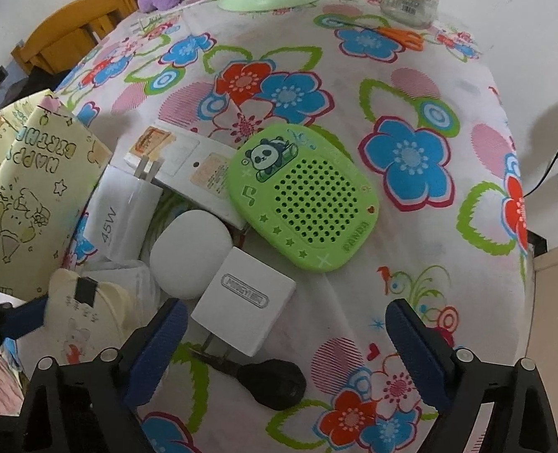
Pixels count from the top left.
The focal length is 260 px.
Query: Checking: how far is the square plug at pixel column 246, row 305 from point column 144, row 383?
Result: That's roughly 0.067 m.
Query: Estimate the real-world distance between point column 341, row 391 and point column 127, row 286.
Result: I get 0.139 m.
Query: At what distance from the camera does the square plug at pixel column 246, row 305 appear?
Result: 0.124 m or so.
Query: Is point column 445, row 200 nearer to the camera than point column 274, row 277, or the other way round?
Result: Point column 274, row 277 is nearer.
